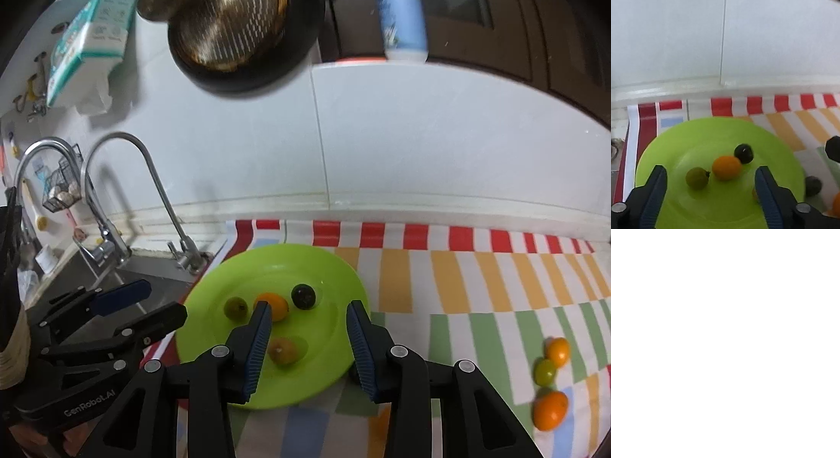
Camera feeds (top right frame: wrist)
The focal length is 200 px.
From the camera's viewpoint, the closer of the green fruit at pixel <696, 177> and the dark fruit at pixel <743, 153> is the green fruit.
To grasp the green fruit at pixel <696, 177>, the gripper must open about 28 mm.
